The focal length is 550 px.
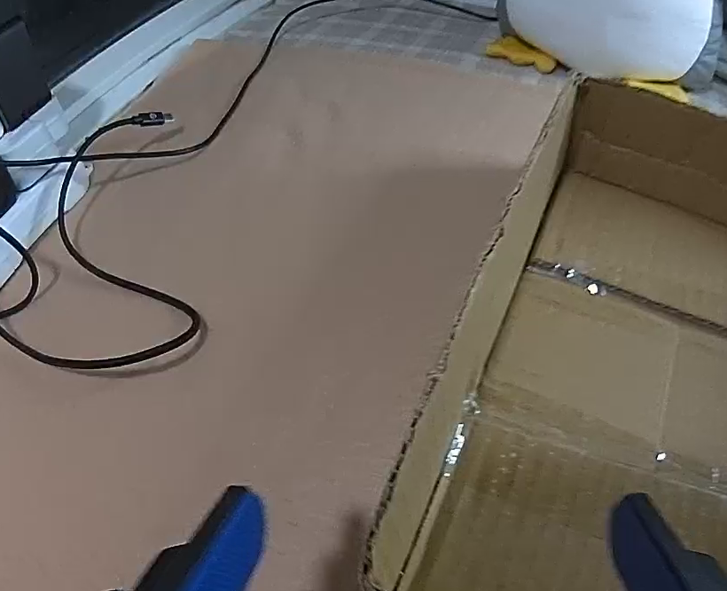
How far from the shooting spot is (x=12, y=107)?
0.282 meters

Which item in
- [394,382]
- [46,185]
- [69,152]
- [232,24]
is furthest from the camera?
[232,24]

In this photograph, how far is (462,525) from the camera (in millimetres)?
173

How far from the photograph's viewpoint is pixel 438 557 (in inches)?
6.55

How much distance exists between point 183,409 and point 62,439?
0.205ft

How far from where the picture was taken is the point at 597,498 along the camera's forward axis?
6.83 inches

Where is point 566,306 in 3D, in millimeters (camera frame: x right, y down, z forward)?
(89, 4, 229)

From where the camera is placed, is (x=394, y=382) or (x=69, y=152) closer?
(x=394, y=382)

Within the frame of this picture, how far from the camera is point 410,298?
244mm

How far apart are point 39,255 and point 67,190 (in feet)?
0.152

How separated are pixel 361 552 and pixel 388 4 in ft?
1.594

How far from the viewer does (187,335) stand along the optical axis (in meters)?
0.231

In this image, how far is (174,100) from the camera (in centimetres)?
38.4

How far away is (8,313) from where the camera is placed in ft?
0.860

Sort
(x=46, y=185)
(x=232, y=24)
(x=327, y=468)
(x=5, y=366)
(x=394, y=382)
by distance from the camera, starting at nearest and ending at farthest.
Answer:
(x=327, y=468) < (x=394, y=382) < (x=5, y=366) < (x=46, y=185) < (x=232, y=24)

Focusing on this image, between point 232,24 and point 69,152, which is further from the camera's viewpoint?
point 232,24

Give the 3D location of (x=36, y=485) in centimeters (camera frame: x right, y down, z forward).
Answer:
(-14.7, 7.8, 19.9)

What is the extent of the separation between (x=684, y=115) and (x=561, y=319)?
130 millimetres

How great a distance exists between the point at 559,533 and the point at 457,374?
0.225ft

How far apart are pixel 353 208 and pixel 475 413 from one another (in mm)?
134

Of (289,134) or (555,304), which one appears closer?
(555,304)

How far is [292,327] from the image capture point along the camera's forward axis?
0.787 feet

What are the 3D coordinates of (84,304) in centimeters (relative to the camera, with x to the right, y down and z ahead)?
(-14.8, 0.2, 26.1)
